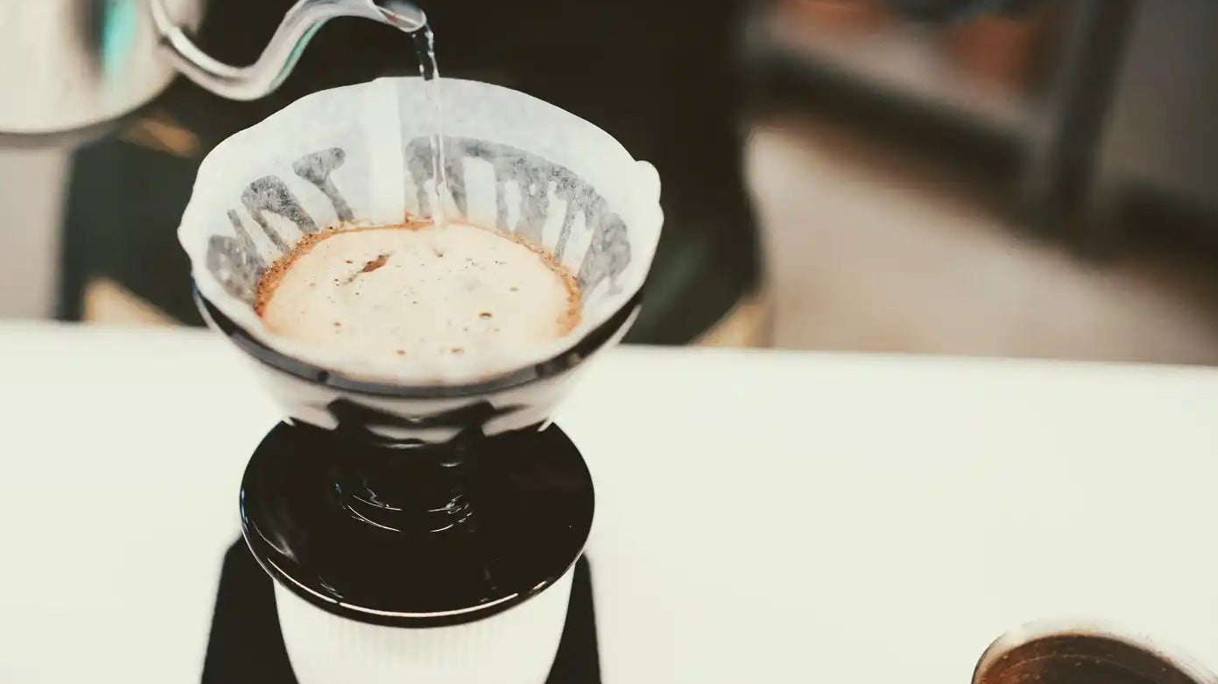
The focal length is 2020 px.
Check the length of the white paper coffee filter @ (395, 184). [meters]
I'd put the white paper coffee filter @ (395, 184) at 0.123 meters.
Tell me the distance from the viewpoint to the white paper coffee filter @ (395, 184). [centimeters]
Maybe 54.4 centimeters.
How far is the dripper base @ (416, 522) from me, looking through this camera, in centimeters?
Close to 52.0 centimeters.
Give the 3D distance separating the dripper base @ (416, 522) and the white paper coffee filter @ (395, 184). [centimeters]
Somewhere around 9.0 centimeters.
